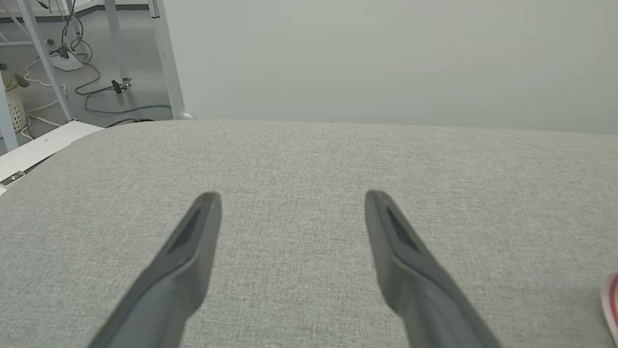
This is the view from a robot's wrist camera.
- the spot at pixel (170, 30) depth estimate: 62.4 cm
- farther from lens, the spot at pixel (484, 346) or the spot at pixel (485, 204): the spot at pixel (485, 204)
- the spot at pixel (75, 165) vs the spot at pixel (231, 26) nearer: the spot at pixel (75, 165)
